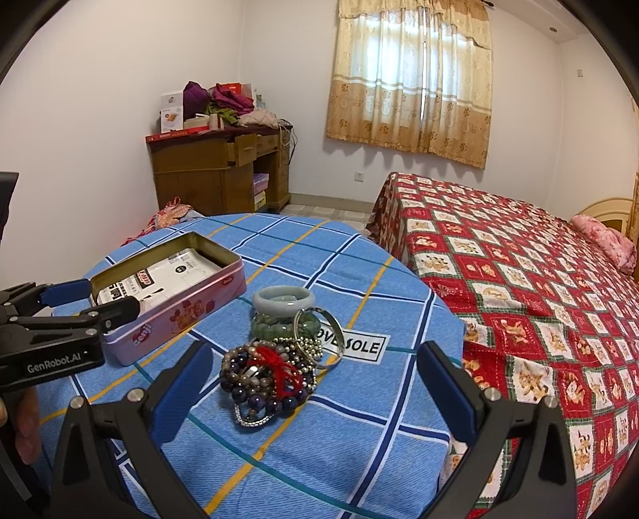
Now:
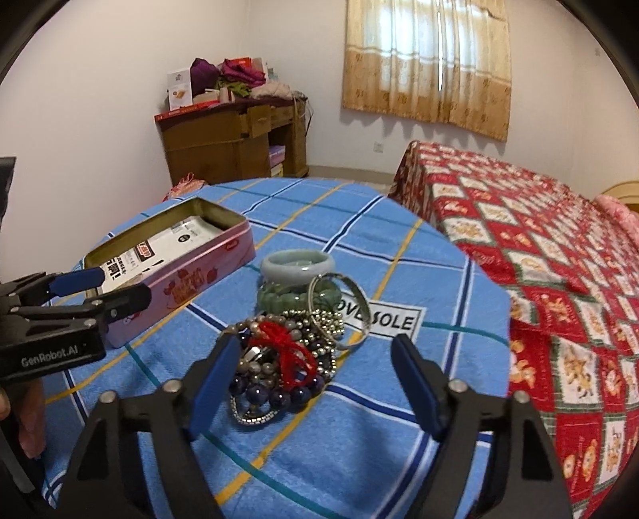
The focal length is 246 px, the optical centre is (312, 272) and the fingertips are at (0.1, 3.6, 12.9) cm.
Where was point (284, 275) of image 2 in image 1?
[273, 308]
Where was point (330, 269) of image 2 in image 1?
[311, 304]
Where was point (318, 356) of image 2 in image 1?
[302, 373]
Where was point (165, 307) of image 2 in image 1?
[170, 332]
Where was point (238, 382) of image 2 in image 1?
[241, 393]
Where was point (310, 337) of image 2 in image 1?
[296, 358]
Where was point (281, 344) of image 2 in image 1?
[275, 364]
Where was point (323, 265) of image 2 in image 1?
[305, 301]
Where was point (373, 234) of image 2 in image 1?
[348, 272]
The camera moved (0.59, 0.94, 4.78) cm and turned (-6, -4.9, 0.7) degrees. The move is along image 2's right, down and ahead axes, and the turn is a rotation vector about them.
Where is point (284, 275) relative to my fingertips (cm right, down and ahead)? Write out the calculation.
Match in image 1: (273, 308)
Lens distortion: small
Corrected for the turn = (273, 308) rotated by (6, 4.9, -0.7) degrees = (295, 282)
Disparity in x = 295 - 284 = 11 px
Pixels from centre = 295 - 312 = -17 px
Depth = (focal length × move right - pixels from centre × move ahead) / disparity = (246 × 0.59 - (-17) × 4.78) / 11 = (145.14 - (-81.26)) / 11 = 226.4 / 11 = 20.6 cm
Right of the camera = (x - centre x) × depth / focal length = (284 - 312) × 20.6 / 246 = -2.3 cm
Down from the camera = (y - centre y) × depth / focal length = (275 - 272) × 20.6 / 246 = 0.3 cm
Offset = (right, down, depth) - fingertips = (-2.3, 0.3, 20.6) - (0.1, 3.6, 12.9) = (-2.4, -3.3, 7.7) cm
If I closed now, would that point be between the fingertips? no
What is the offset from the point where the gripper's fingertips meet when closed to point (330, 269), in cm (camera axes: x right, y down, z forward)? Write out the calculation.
Match in image 1: (311, 304)
Lens distortion: small
Corrected for the turn = (311, 304) rotated by (6, 4.9, -0.7) degrees = (332, 278)
Disparity in y = 278 - 269 = 9 px, too small to triangulate
Depth by eye ≈ 21.8 cm
Right of the camera = (x - centre x) × depth / focal length = (330 - 312) × 21.8 / 246 = 1.6 cm
Down from the camera = (y - centre y) × depth / focal length = (269 - 272) × 21.8 / 246 = -0.3 cm
Offset = (right, down, depth) - fingertips = (1.6, -0.3, 21.8) - (0.1, 3.6, 12.9) = (1.5, -3.9, 8.9) cm
If I closed now, would that point be between the fingertips? no
